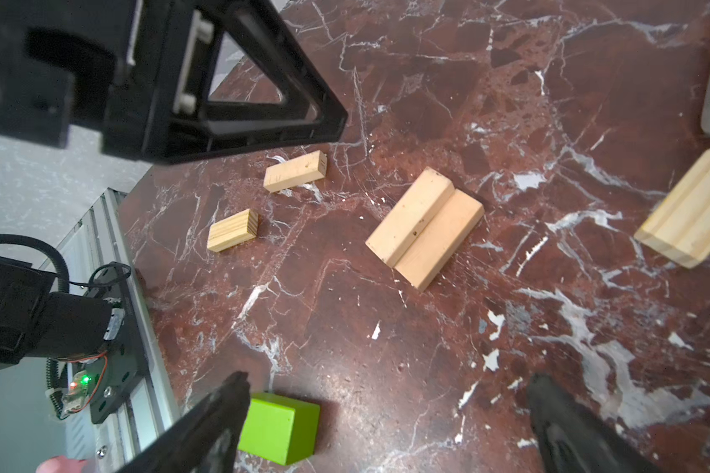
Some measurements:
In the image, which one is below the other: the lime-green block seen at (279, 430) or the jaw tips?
the lime-green block seen at (279, 430)
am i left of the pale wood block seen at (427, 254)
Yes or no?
yes
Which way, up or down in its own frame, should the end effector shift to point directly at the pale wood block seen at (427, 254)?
down
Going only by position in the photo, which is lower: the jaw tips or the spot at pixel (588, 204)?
the jaw tips
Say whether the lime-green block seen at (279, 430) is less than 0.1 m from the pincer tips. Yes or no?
no
